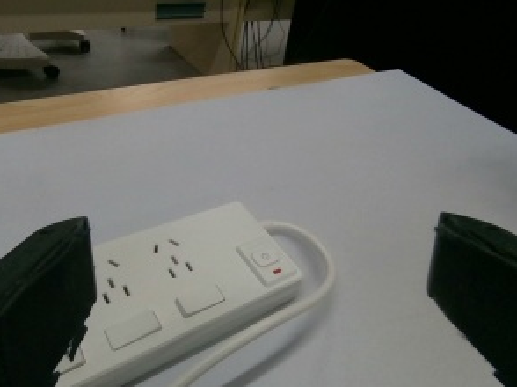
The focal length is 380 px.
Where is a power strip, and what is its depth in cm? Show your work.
Position in the image: (197, 275)
Opposite edges: (118, 239), (177, 360)
Size in pixels = sqrt((177 - 118)^2 + (360 - 239)^2) = 135 px
True size: about 8.9 cm
Depth = focal length * true size / size in pixels = 380 * 8.9 / 135 = 25.1 cm
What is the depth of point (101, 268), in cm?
24.6
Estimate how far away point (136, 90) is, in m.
0.517
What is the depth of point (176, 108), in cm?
45.7
